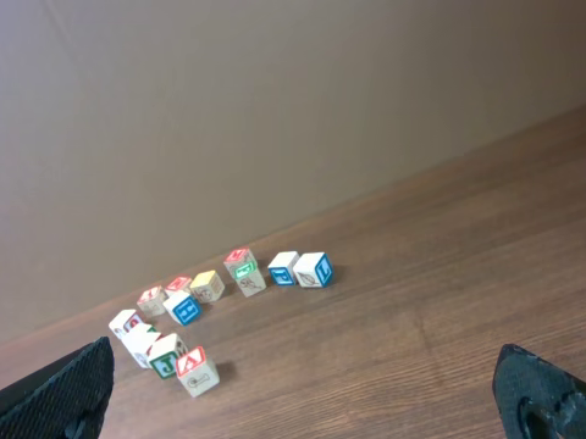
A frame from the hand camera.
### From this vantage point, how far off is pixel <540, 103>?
22.7 inches

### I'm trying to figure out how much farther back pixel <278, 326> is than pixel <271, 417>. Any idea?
4.0 inches

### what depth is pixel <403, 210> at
20.8 inches

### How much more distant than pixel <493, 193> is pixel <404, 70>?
3.1 inches

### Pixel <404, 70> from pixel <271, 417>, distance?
18.5 inches

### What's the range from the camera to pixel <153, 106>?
21.9 inches

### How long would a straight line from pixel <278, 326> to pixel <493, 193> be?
11.8 inches

